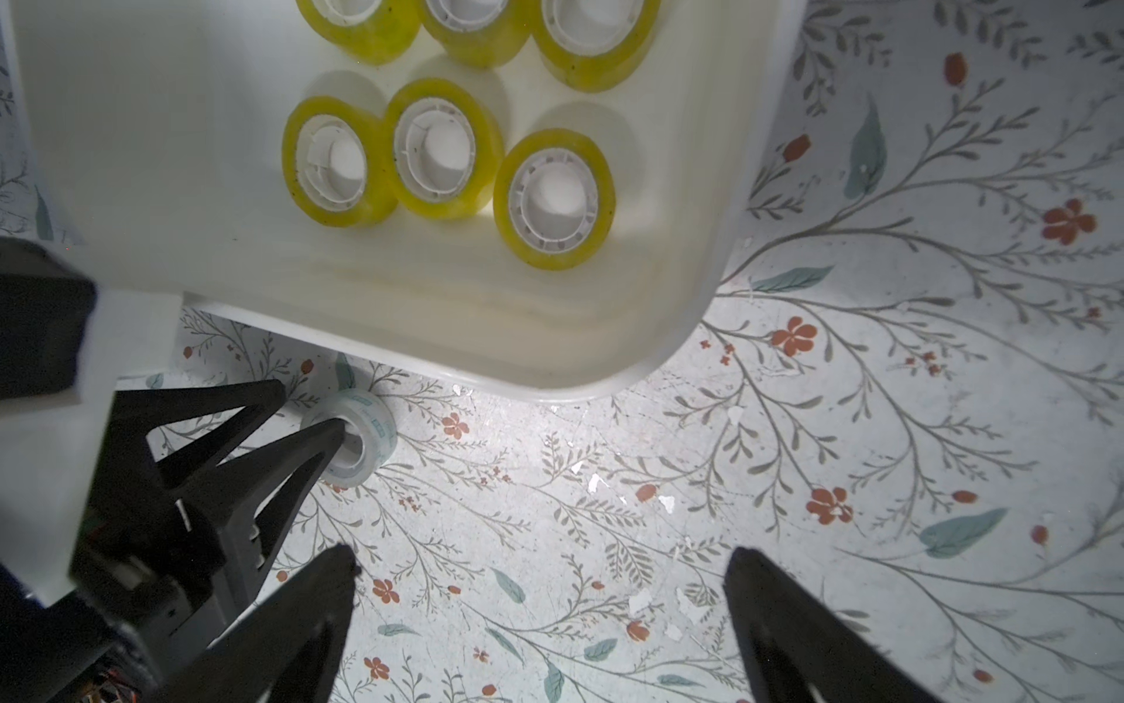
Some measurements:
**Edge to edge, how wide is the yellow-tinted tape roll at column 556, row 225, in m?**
0.047 meters.

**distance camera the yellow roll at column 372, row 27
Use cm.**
15.3 centimeters.

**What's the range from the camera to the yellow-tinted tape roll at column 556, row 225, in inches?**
6.7 inches.

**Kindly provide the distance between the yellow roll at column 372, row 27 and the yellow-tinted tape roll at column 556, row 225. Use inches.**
3.9 inches.

